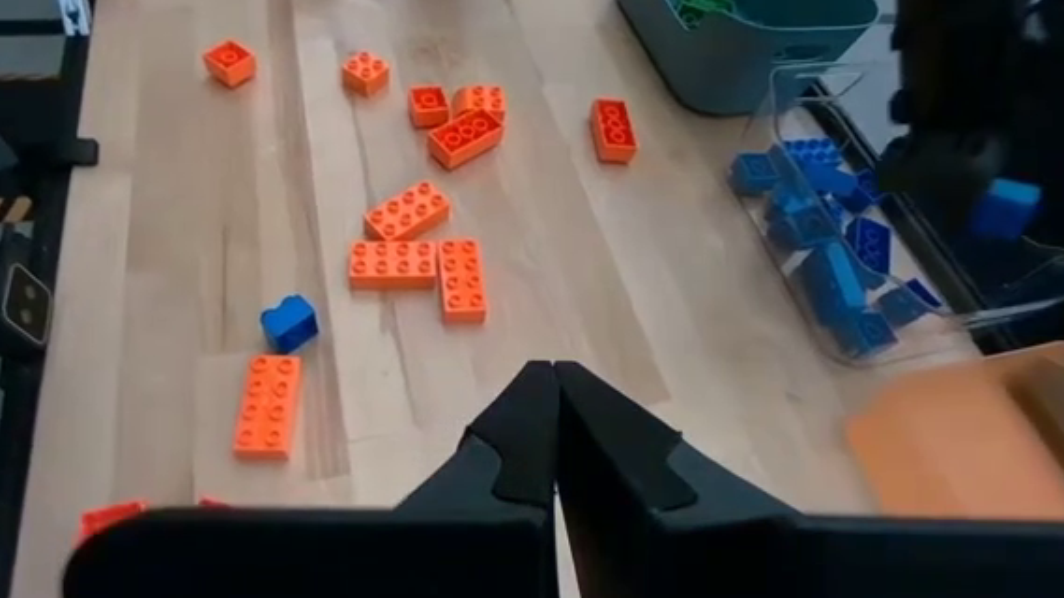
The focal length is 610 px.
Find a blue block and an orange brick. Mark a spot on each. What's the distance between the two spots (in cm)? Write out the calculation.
Blue block: pixel (287, 320), depth: about 40.7 cm
Orange brick: pixel (275, 372), depth: about 39.6 cm
Gap across the image: about 3.4 cm
Depth gap = 40.7 - 39.6 = 1.1 cm
Distance = sqrt(gap across the image^2 + depth gap^2) = sqrt(3.4^2 + 1.1^2) = 3.6 cm
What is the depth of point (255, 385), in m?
0.39
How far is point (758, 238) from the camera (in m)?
0.55
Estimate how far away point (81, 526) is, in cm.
34.6
